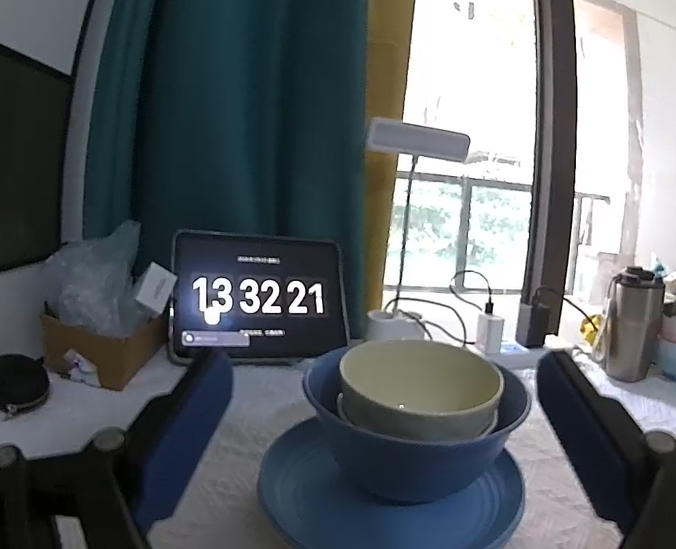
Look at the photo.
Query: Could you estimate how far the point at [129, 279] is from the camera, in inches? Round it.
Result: 18
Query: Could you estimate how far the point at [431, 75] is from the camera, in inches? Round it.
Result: 50
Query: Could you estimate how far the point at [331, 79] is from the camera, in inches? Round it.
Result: 22
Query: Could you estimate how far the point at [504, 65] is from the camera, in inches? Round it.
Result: 47
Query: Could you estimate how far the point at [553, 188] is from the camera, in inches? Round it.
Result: 28
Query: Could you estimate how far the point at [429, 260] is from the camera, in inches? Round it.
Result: 89
